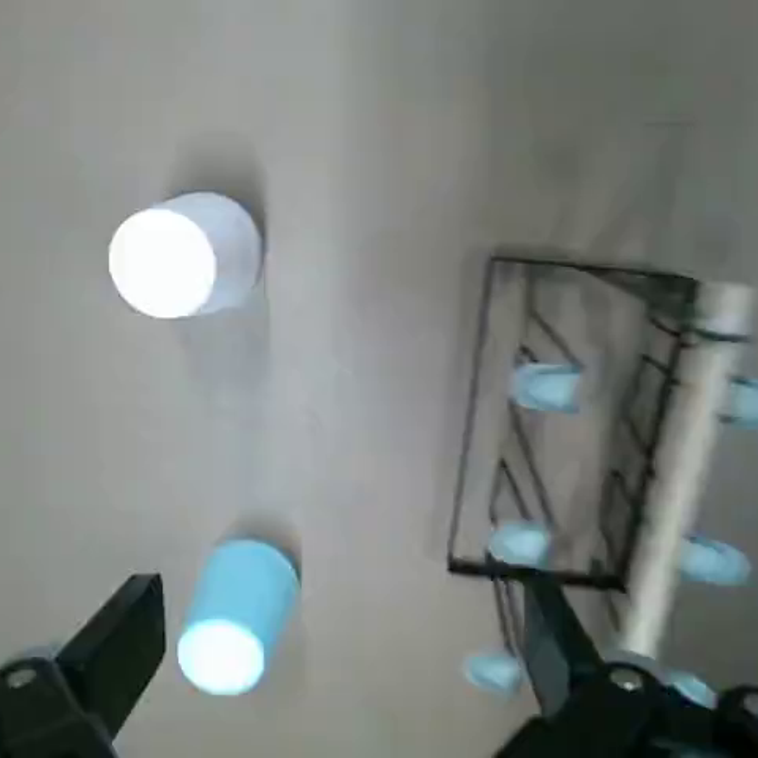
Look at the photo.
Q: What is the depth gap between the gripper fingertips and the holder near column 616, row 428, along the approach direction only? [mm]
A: 277 millimeters.
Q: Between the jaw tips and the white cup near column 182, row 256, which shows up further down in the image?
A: The jaw tips.
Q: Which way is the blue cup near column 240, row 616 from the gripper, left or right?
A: Left.
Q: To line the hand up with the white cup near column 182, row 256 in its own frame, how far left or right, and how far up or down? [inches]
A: Left: 3.9 inches; up: 3.9 inches.
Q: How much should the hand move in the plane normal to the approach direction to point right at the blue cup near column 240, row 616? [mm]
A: Left: 84 millimeters; down: 123 millimeters.
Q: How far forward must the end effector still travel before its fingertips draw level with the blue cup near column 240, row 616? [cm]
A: 21.6 centimeters.
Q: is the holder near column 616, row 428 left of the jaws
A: No.
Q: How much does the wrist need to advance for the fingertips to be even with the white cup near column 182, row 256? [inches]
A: 7.1 inches.
